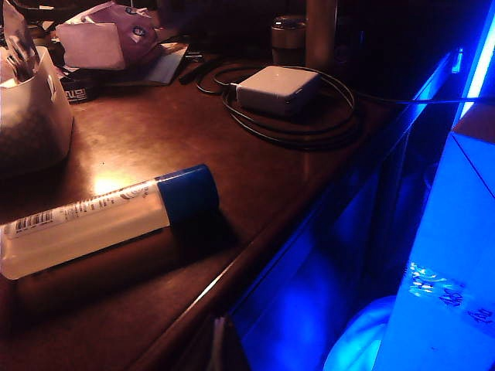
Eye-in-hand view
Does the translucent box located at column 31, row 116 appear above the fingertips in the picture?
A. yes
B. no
A
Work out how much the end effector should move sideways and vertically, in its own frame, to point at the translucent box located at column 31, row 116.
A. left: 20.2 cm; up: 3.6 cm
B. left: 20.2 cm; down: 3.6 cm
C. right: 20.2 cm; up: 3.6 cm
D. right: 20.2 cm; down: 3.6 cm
B
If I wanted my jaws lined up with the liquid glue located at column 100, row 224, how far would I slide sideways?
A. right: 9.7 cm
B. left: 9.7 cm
B
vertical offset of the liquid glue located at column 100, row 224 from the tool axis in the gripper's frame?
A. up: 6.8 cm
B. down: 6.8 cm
B
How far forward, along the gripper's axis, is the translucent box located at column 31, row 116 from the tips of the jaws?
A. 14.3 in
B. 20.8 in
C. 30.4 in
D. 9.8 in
D
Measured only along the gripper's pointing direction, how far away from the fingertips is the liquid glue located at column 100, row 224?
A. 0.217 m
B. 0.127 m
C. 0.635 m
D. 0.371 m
B
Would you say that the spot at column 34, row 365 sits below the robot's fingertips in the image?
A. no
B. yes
B
